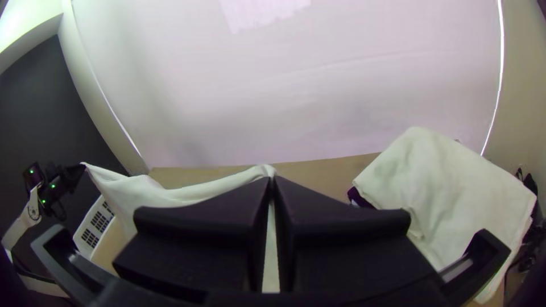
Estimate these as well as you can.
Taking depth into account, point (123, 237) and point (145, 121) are 59.7 centimetres apart.
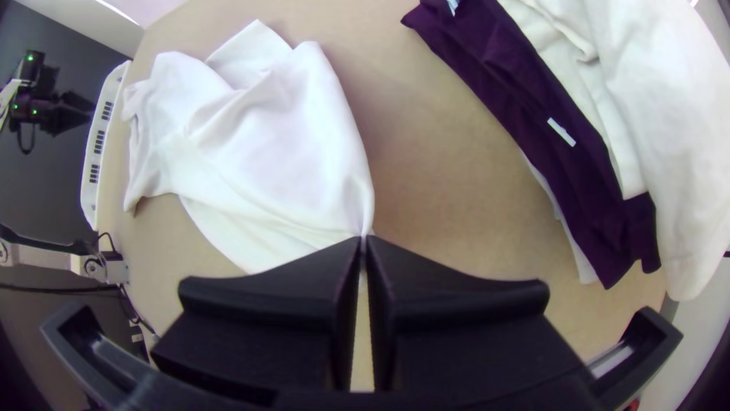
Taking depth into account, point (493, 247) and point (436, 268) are 17.1 centimetres apart.
